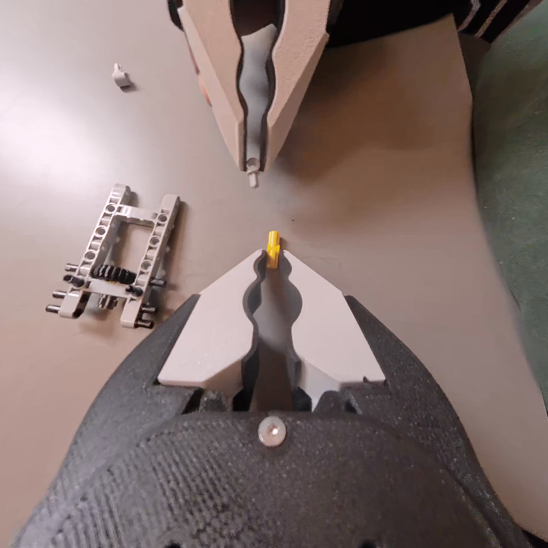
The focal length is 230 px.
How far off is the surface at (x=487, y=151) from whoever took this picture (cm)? The surface at (x=487, y=151) sits about 17.0cm away.
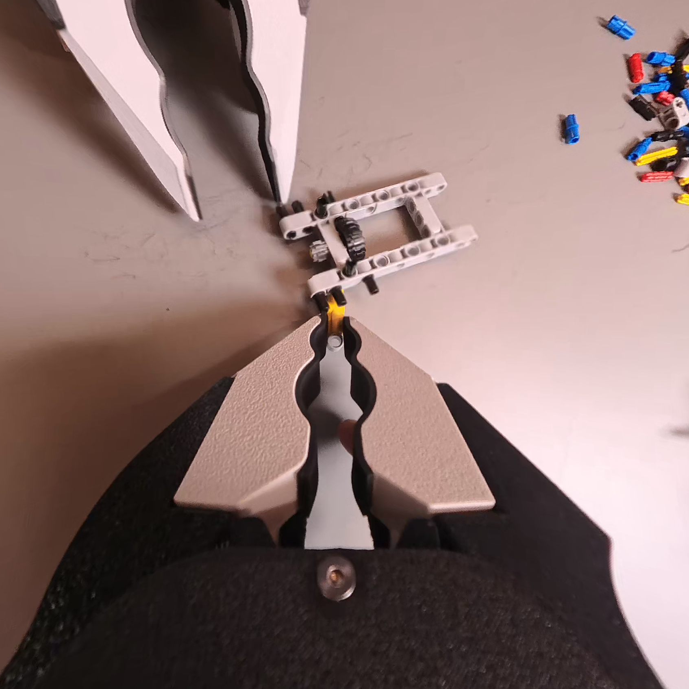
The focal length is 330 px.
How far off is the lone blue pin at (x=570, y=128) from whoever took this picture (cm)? The lone blue pin at (x=570, y=128) sits about 18.1cm away.
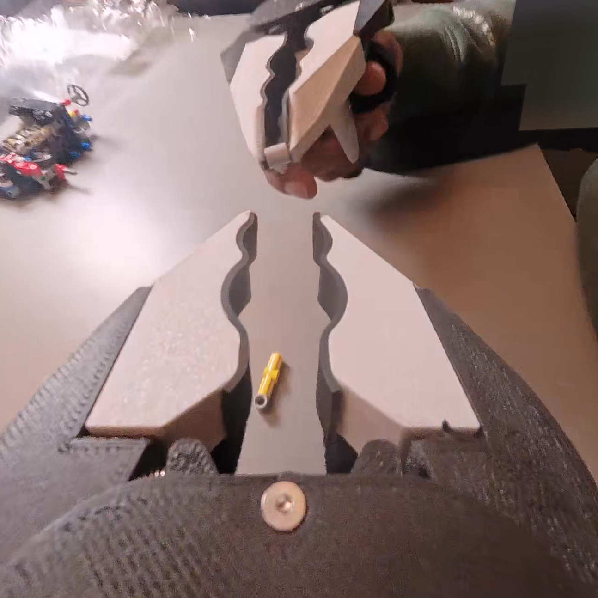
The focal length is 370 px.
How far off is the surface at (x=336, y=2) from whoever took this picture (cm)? The surface at (x=336, y=2) sits about 17.5cm away.
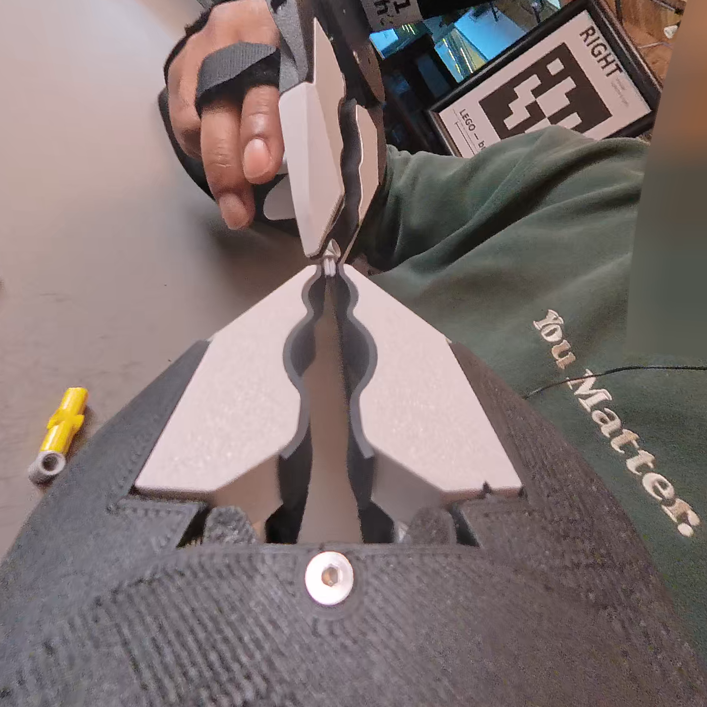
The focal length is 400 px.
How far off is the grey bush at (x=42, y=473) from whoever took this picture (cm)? The grey bush at (x=42, y=473) sits about 12.6cm away.
